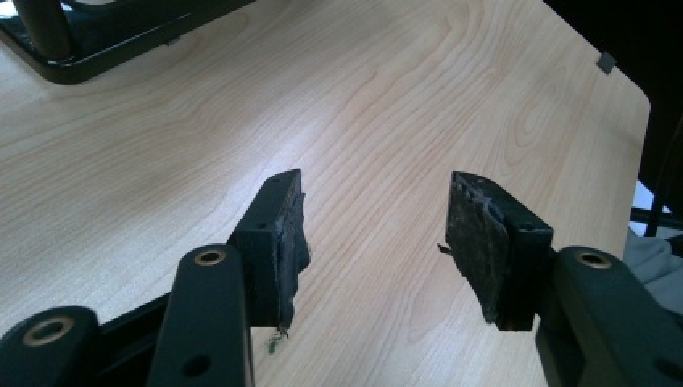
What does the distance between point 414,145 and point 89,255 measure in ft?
0.673

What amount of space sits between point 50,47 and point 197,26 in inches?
3.37

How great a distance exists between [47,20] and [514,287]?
0.213m

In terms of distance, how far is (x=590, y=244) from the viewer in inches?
11.26

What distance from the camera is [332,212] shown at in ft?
0.686

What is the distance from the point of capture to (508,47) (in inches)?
14.60

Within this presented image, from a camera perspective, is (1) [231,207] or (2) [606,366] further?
(1) [231,207]

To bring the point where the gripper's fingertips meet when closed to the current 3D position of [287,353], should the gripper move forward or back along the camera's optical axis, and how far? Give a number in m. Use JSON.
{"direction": "forward", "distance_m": 0.054}

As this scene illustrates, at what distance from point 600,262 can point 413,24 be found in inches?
12.10

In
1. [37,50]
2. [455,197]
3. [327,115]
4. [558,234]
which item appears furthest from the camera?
[558,234]

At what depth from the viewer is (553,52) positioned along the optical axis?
40.8cm

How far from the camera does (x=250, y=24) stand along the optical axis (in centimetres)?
24.8

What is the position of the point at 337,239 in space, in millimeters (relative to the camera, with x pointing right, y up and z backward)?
(-2, -26, -202)

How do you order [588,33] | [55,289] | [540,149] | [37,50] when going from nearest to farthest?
1. [55,289]
2. [37,50]
3. [540,149]
4. [588,33]

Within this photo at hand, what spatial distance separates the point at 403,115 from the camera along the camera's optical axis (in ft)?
0.875

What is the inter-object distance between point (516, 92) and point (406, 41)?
12.3 centimetres

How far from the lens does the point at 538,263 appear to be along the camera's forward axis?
0.240ft

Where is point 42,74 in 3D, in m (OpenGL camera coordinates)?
(-0.154, 0.061, -0.178)

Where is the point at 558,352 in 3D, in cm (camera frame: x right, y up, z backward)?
(4.2, -3.1, -6.7)

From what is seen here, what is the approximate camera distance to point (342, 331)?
0.595ft

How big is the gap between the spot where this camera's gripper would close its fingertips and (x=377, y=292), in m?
0.098

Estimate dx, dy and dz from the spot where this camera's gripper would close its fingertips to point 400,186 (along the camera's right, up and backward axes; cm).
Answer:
(3.0, 1.2, -12.3)

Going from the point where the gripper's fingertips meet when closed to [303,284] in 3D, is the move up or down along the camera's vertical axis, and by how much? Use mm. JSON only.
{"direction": "down", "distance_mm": 40}

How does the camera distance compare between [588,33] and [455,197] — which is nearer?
[455,197]

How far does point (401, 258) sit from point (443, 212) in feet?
0.171

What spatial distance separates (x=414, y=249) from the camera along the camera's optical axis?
21.9 cm

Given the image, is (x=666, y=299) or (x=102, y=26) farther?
(x=666, y=299)
